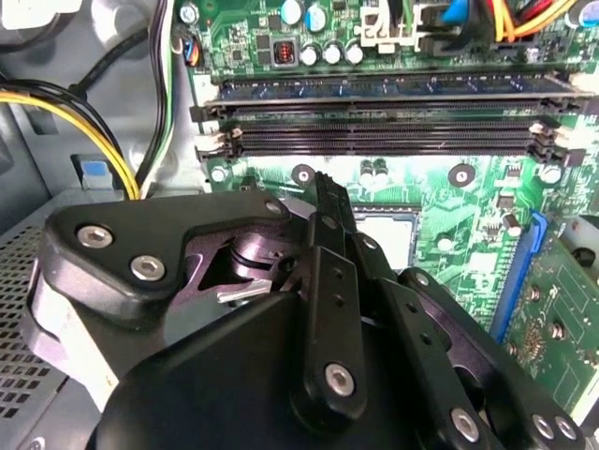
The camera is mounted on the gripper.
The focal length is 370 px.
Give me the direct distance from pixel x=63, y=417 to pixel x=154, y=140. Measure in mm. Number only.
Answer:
116
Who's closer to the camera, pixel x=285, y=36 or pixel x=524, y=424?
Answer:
pixel x=524, y=424
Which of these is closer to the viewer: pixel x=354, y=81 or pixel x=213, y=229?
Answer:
pixel x=213, y=229
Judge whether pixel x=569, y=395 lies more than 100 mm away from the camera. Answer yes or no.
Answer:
Yes.
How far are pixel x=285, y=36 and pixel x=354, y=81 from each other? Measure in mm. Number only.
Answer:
34
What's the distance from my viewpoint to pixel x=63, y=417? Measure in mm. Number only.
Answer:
106
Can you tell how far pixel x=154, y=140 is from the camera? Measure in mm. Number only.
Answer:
173
